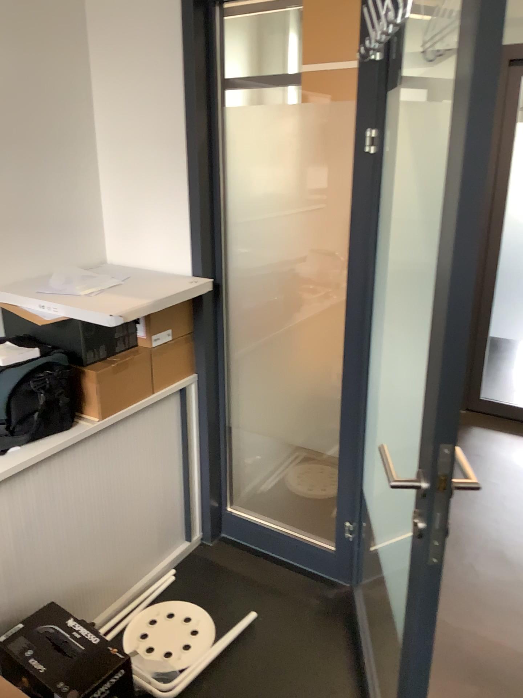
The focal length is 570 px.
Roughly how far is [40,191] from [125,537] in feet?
4.20

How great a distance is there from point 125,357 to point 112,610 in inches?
35.9

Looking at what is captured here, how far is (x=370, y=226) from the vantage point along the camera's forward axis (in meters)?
1.78

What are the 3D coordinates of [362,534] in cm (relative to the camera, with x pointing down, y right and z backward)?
(70, 37, -207)

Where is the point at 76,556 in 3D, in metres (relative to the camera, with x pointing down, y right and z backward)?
(0.71, -0.61, -1.89)

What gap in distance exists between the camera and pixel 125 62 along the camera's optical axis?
2.06 m

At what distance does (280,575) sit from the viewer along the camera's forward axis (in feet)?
7.45

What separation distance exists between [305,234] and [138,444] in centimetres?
95

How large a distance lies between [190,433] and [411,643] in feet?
4.28

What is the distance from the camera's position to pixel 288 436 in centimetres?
226

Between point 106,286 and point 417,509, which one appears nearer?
point 417,509

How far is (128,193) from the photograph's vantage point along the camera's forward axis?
222cm

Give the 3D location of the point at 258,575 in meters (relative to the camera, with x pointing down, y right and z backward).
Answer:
(0.93, -0.01, -2.27)

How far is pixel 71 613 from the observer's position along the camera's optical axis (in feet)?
6.20

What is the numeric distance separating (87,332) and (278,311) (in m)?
0.69

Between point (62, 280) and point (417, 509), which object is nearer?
point (417, 509)

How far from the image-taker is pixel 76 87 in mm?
2088

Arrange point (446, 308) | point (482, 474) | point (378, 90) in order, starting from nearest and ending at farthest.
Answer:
point (446, 308)
point (378, 90)
point (482, 474)

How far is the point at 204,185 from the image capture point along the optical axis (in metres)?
2.03

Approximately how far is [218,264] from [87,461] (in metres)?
0.85

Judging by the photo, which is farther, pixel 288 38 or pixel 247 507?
pixel 288 38

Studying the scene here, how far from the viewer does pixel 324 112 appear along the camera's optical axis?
1826mm

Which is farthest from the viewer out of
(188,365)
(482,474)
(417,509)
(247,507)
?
(482,474)
